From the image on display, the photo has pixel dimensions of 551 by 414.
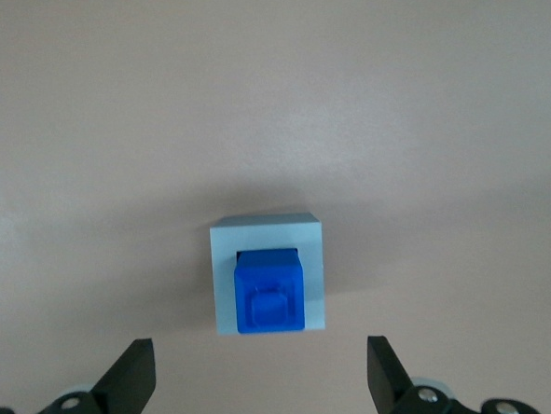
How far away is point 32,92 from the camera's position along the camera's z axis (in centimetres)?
35.4

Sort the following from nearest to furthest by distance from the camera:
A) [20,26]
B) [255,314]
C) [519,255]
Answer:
1. [255,314]
2. [20,26]
3. [519,255]

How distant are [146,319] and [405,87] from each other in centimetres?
35.6

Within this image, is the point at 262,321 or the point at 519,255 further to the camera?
the point at 519,255

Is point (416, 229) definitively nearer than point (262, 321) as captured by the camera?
No

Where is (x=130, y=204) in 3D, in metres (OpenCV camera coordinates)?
(-0.146, -0.002, 0.365)

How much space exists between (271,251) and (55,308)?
0.25 m

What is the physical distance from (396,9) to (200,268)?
32.6 cm

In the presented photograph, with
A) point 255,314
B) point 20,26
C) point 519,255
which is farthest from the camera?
point 519,255

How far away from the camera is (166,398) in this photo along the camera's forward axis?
0.38 meters

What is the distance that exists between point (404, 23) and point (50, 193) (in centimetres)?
39.1

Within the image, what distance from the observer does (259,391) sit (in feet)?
1.25

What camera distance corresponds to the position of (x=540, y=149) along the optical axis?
0.37 metres

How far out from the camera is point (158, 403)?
0.38 m

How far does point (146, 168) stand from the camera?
0.36 metres

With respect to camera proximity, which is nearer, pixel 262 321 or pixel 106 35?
pixel 262 321

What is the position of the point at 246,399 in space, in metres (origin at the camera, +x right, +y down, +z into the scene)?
(-0.031, 0.207, 0.383)

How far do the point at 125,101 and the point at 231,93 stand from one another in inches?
4.11

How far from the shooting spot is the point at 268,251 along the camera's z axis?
28.6cm

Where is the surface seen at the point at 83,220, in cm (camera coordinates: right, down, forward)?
(-19.3, 1.4, 36.5)

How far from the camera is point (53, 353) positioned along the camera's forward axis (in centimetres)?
37.5

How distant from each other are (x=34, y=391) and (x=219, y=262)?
0.27 meters

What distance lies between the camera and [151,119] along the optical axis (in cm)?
35.9
